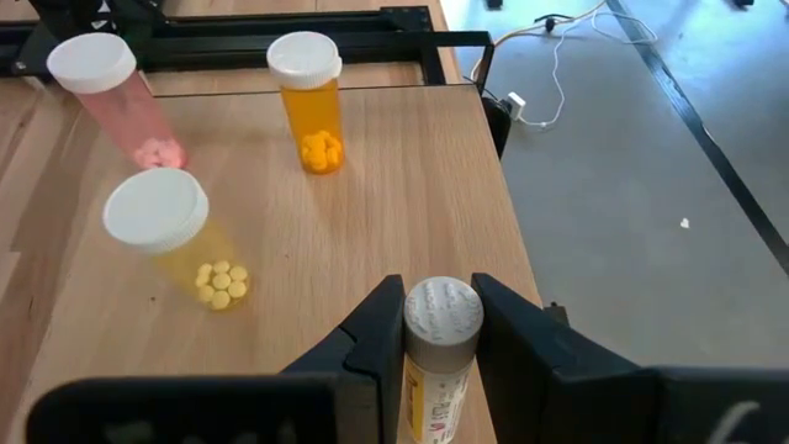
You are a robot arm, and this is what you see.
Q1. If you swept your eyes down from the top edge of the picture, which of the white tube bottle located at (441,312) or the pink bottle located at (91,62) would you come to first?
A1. The pink bottle

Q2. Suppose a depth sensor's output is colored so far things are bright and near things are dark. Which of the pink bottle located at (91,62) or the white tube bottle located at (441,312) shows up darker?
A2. The white tube bottle

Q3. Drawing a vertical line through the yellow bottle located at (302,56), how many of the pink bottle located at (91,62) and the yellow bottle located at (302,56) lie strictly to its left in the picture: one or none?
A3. One

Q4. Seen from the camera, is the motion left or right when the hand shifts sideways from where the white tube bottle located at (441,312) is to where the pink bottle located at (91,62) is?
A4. Left

